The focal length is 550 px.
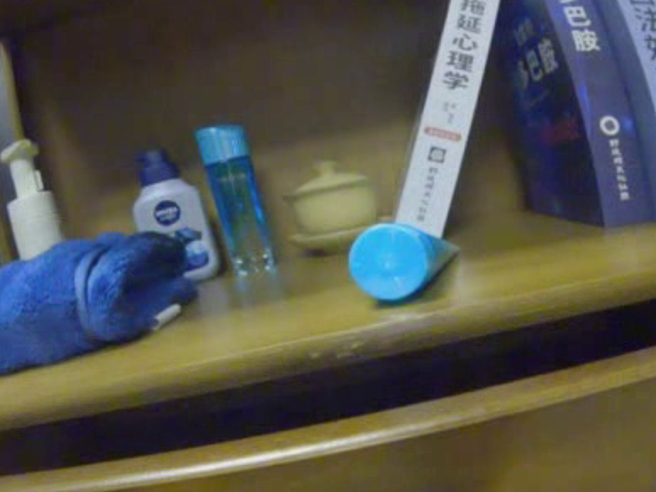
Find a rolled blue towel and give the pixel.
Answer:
(27, 311)

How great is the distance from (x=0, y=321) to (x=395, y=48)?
45.2 centimetres

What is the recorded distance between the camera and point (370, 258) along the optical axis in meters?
0.21

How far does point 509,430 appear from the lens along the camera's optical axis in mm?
127

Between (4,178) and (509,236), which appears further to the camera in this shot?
(4,178)

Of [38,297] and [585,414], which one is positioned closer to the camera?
[585,414]

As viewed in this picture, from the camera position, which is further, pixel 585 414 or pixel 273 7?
pixel 273 7

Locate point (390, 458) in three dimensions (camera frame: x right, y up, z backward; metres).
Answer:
(0.016, -0.059, -0.126)

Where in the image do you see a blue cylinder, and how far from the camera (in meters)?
[399,260], 0.209 meters

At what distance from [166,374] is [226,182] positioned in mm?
282

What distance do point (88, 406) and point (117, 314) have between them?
0.07 meters

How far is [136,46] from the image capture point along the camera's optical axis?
52.1cm

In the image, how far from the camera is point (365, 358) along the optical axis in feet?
0.61

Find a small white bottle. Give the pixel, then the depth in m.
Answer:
(175, 214), 0.462 m

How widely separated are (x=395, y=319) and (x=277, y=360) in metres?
0.04

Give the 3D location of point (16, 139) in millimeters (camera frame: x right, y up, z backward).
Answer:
(-310, 141, -494)

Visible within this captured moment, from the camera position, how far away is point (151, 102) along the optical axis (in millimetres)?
525

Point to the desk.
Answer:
(561, 268)

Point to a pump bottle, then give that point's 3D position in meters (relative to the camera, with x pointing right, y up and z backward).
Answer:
[31, 201], at (-0.252, 0.057, -0.431)

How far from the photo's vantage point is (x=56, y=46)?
0.52m

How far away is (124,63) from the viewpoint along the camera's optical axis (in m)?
0.52

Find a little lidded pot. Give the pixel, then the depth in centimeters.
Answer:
(331, 204), 42.6 centimeters

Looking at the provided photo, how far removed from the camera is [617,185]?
1.009ft
